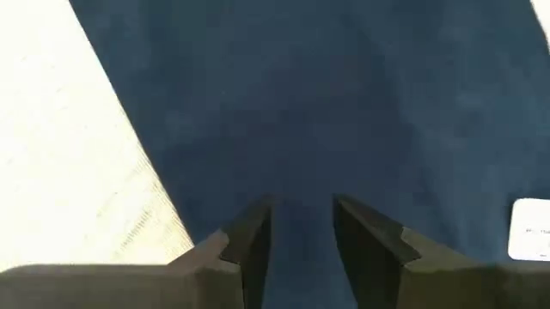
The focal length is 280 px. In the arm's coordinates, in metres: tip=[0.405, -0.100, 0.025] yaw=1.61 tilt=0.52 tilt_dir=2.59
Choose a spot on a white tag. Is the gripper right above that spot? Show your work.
White tag: pixel (529, 227)
Where the gripper would land: (276, 199)
Gap right in the image ≈ 0.179 m
Gap up in the image ≈ -0.024 m
Image right, in the arm's axes = (cos(yaw), sin(yaw)) = (cos(1.61), sin(1.61)) = (-0.039, 0.999)
Image up, in the arm's axes = (-sin(yaw), cos(yaw)) = (-0.999, -0.039)
Move = gap right × image right + gap up × image up = 0.179 × (-0.039, 0.999) + (-0.024) × (-0.999, -0.039) = (0.017, 0.180) m
Goal = tip + move = (0.405, -0.100) + (0.017, 0.180) = (0.422, 0.080) m
Length of the move = √(0.017² + 0.180²) = 0.181 m
Lined up (within 0.02 m)? 0.181 ≥ 0.02, so no
